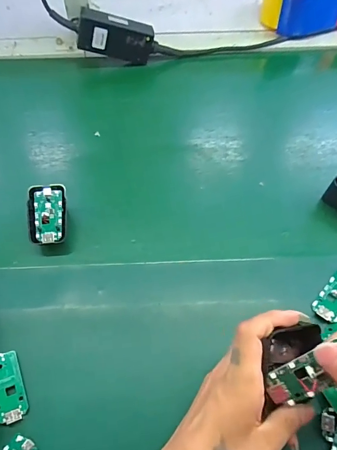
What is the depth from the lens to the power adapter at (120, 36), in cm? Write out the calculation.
Edge pixels: (77, 28), (153, 48)
Actual size across the view: about 12.2 cm
Apparent size = sqrt((153 - 77)^2 + (48 - 28)^2) = 79 px
Focal length: about 350 px
Depth = focal length * actual size / apparent size = 350 * 12.2 / 79 = 54.1 cm
